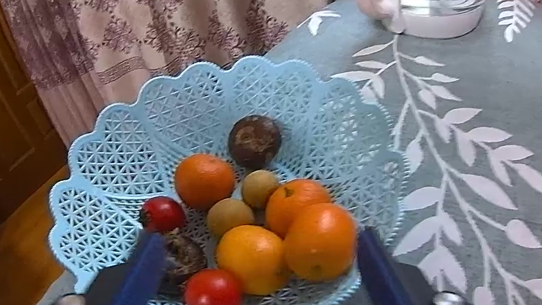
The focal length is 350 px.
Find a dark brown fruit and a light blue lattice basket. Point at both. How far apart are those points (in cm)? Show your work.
Dark brown fruit: at (254, 139), depth ≈ 24.6 cm
Light blue lattice basket: at (335, 136), depth ≈ 23.8 cm
Difference in the image plane ≈ 5.7 cm
Depth difference = 24.6 − 23.8 = 0.8 cm
Total distance = √(difference in the image plane² + depth difference²) = √(5.7² + 0.8²) = 5.8 cm
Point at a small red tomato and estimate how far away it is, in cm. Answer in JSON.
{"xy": [213, 293], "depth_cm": 15.2}
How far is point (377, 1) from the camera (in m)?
0.35
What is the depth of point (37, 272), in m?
1.14
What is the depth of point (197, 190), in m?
0.21
